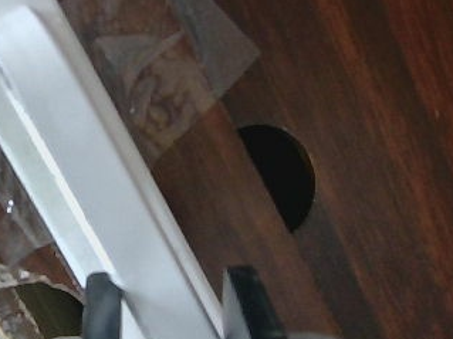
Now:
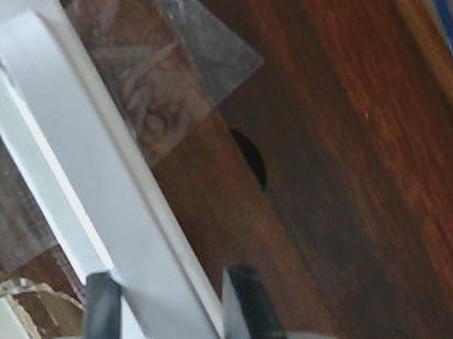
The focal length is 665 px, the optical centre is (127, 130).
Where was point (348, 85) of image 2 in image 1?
[417, 76]
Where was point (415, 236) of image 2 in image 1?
out of view
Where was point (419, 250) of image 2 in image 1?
out of view
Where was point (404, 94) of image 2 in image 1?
out of view
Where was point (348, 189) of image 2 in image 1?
[410, 201]
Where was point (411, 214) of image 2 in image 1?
out of view
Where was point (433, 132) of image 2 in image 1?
out of view
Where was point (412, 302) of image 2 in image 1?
out of view
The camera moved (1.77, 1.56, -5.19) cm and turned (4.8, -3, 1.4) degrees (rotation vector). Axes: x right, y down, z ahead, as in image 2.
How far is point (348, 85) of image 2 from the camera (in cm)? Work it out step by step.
In image 1: (417, 76)
Lens distortion: small
Without the rotation = (417, 76) rotated by (-4.8, 3, -1.4) degrees = (457, 124)
Shift in x = 457 - 348 = 109 px
Pixels from centre = 457 - 127 = 330 px
Depth = (focal length * move right - pixels from centre * move ahead) / shift = (665 * 1.77 - 330 * (-5.19)) / 109 = (1177.05 - (-1712.7)) / 109 = 2889.75 / 109 = 26.5 cm
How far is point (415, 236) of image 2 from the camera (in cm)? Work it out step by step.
In image 1: out of view, so can't triangulate
Estimated depth ≈ 26.8 cm
